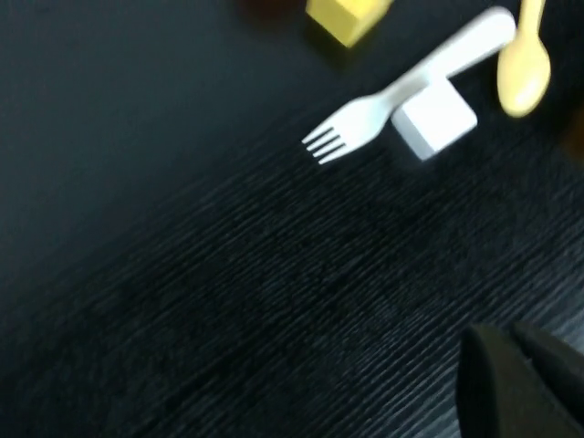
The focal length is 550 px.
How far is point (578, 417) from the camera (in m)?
0.082
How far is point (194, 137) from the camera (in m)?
0.339
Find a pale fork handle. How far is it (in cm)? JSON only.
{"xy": [489, 32], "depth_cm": 35.4}
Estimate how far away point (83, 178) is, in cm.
33.1
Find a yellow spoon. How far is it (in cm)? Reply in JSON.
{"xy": [524, 70], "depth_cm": 34.1}
